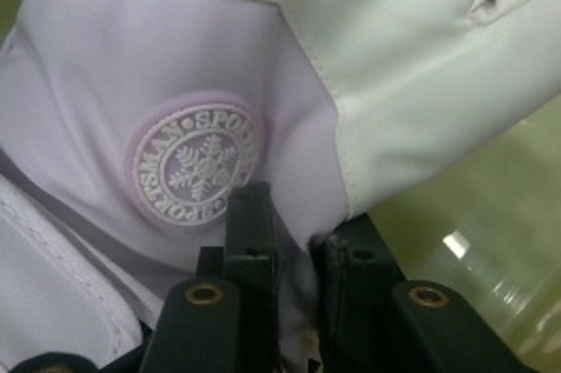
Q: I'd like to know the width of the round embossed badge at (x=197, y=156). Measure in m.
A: 0.019m, roughly.
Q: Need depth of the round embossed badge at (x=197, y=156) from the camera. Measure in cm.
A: Around 8.2cm.
